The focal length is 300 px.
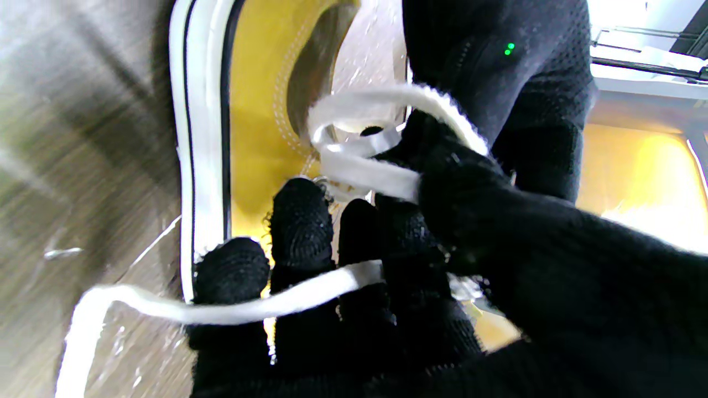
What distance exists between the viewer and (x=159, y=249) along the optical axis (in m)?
0.155

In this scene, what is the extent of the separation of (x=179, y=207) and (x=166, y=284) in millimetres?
44

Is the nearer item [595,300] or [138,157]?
[595,300]

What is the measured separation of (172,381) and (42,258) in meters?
0.123

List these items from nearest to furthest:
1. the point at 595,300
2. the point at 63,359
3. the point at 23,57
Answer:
the point at 595,300 < the point at 23,57 < the point at 63,359

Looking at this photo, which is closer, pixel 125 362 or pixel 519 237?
pixel 519 237

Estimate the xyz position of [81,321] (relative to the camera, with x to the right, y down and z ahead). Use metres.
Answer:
(-0.112, 0.049, 0.124)

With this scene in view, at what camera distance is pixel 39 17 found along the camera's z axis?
9.1cm

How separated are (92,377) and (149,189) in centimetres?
9.1

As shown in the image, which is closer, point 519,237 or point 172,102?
point 519,237

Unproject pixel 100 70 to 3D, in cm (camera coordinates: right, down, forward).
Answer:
(-9.2, -4.9, 11.0)

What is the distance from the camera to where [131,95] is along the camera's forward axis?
0.122 m

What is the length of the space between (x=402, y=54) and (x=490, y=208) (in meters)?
0.462

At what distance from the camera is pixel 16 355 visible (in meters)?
0.108

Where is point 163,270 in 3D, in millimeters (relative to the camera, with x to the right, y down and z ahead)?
(-100, 35, 161)

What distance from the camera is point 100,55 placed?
0.109 metres

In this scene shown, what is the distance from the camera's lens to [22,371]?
111 mm

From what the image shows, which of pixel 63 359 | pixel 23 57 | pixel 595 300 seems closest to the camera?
pixel 595 300

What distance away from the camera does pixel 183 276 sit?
0.170 metres

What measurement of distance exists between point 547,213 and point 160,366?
21.4 centimetres

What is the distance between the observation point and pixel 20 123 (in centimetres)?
9.3

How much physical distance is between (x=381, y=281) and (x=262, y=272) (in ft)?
0.147

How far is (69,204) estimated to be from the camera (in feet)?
0.368
